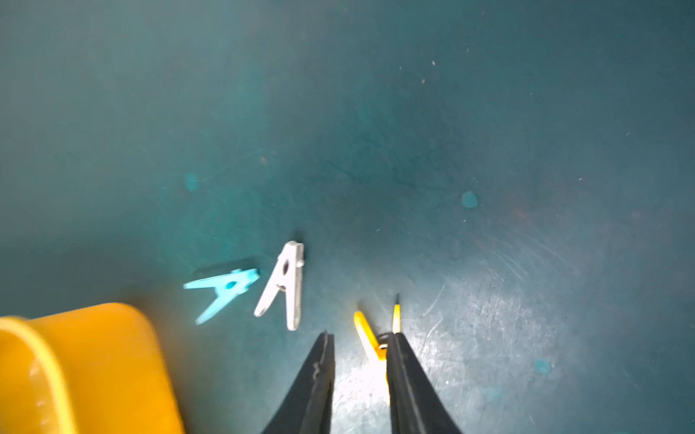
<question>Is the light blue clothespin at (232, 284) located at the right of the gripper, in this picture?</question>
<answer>no</answer>
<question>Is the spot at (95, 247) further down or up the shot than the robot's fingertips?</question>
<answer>up</answer>
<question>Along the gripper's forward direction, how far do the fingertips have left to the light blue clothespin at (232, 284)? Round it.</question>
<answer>0.08 meters</answer>
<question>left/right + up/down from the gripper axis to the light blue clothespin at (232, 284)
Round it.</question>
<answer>0.09 meters left; 0.04 meters down</answer>
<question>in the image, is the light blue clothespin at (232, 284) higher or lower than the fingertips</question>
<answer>higher</answer>
